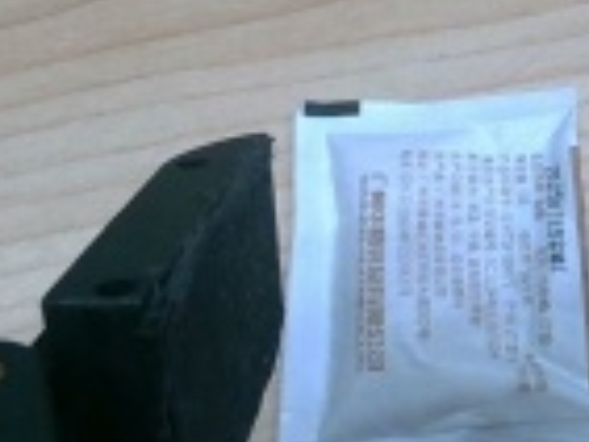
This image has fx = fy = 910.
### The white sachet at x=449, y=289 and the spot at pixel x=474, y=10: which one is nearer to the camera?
the white sachet at x=449, y=289

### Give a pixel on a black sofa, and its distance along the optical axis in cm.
no black sofa in view

